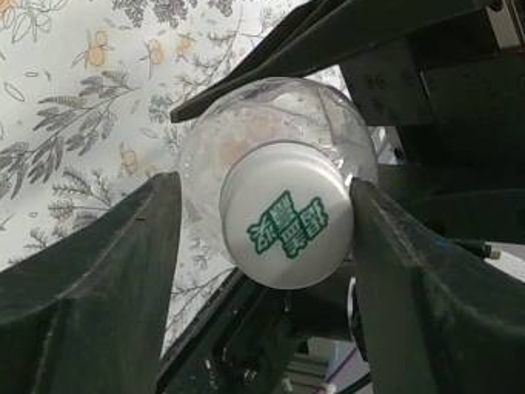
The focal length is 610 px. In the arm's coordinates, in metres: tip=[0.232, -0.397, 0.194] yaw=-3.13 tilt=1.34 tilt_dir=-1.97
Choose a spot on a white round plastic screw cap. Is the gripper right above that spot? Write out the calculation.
White round plastic screw cap: pixel (287, 213)
Going straight down, the gripper lands at: (205, 195)
Gap right in the picture ≈ -0.014 m, after correcting for the viewing angle (in raw pixels, the point is right of the landing spot)
Gap up in the picture ≈ -0.007 m
Picture right, in the arm's axes = (cos(yaw), sin(yaw)) = (cos(-3.13), sin(-3.13)) = (-1.000, -0.012)
Picture up, in the arm's axes = (-sin(yaw), cos(yaw)) = (0.012, -1.000)
Move = gap right * picture right + gap up * picture up = -0.014 * (-1.000, -0.012) + (-0.007) * (0.012, -1.000) = (0.014, 0.007) m
Goal = tip + move = (0.232, -0.397) + (0.014, 0.007) = (0.246, -0.390) m
Length of the move = sqrt(0.014^2 + 0.007^2) = 0.016 m
Lined up (within 0.02 m)? 0.016 < 0.02, so yes
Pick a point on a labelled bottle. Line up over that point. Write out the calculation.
Labelled bottle: pixel (273, 156)
Going straight down, the gripper lands at: (205, 195)
Gap right in the picture ≈ -0.016 m, after correcting for the viewing angle (in raw pixels, the point is right of the landing spot)
Gap up in the picture ≈ 0.005 m
Picture right, in the arm's axes = (cos(yaw), sin(yaw)) = (cos(-3.13), sin(-3.13)) = (-1.000, -0.012)
Picture up, in the arm's axes = (-sin(yaw), cos(yaw)) = (0.012, -1.000)
Move = gap right * picture right + gap up * picture up = -0.016 * (-1.000, -0.012) + 0.005 * (0.012, -1.000) = (0.016, -0.005) m
Goal = tip + move = (0.232, -0.397) + (0.016, -0.005) = (0.248, -0.402) m
Length of the move = sqrt(0.016^2 + (-0.005)^2) = 0.017 m
Lined up already (within 0.02 m)? 0.017 < 0.02, so yes
